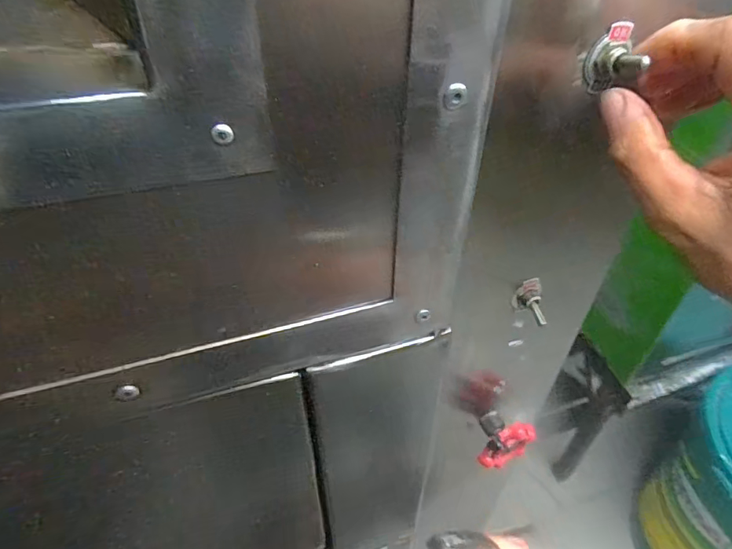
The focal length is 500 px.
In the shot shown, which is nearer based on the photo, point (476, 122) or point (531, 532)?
point (476, 122)

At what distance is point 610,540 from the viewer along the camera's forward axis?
1244 mm

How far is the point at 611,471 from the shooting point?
1278mm

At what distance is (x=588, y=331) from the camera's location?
3.569ft

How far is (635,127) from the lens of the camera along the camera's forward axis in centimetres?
19.2

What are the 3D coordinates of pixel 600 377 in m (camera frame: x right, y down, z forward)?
(0.557, 0.240, 1.098)

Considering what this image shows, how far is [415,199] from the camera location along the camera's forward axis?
0.197m

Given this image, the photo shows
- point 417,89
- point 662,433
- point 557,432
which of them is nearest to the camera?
point 417,89

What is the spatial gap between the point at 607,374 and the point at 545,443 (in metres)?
0.383

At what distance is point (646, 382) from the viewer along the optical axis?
3.463 ft

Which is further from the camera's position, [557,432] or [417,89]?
[557,432]

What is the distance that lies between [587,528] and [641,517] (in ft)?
0.495

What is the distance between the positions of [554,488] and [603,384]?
0.420m

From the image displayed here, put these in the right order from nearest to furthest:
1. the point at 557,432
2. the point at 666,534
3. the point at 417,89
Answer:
1. the point at 417,89
2. the point at 666,534
3. the point at 557,432

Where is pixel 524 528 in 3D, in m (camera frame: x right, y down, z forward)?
(0.451, 0.706, 1.317)

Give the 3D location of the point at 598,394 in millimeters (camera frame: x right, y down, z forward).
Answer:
(562, 285, 1114)

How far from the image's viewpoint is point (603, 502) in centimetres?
127.5

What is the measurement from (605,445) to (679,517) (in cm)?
26.2

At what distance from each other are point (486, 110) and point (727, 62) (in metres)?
0.086

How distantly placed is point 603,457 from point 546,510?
0.220 metres

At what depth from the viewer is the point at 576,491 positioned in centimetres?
131.0

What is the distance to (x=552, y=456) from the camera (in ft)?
4.421
